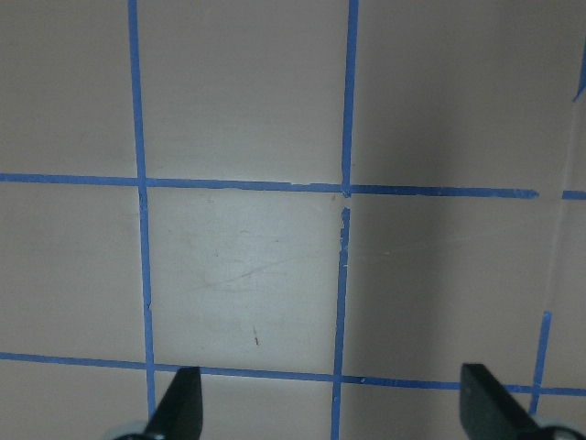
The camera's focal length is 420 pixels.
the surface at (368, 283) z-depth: 50.1 cm
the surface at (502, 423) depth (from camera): 11.4 cm
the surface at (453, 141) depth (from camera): 46.1 cm
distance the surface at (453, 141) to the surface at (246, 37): 25.0 cm
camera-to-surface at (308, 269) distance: 50.3 cm
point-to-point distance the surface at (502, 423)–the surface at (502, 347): 44.3 cm
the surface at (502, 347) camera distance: 50.3 cm
